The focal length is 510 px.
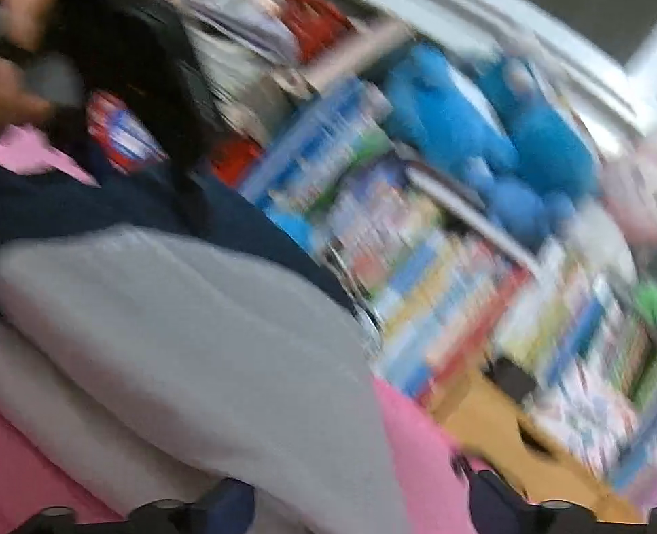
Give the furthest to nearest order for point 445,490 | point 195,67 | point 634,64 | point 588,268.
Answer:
point 634,64
point 588,268
point 445,490
point 195,67

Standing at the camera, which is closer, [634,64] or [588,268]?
[588,268]

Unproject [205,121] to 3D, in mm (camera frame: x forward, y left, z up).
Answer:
(226, 57, 68)

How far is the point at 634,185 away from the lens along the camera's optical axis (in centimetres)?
62.7

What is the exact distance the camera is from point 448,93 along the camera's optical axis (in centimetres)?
60.5

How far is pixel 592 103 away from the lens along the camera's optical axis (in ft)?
2.383

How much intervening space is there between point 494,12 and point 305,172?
465mm

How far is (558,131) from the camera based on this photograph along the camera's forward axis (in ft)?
1.915

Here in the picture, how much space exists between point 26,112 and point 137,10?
62mm

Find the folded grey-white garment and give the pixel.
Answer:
(190, 328)

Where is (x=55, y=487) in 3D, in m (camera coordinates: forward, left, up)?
(0.135, 0.089, -0.065)

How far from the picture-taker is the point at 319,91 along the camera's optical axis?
0.617 m

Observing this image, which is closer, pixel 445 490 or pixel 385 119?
pixel 445 490

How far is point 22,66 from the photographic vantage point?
0.552ft

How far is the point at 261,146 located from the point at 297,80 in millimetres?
98

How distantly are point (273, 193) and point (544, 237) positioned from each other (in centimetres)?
35.1

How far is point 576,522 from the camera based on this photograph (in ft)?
0.252

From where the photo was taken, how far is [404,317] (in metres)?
0.633
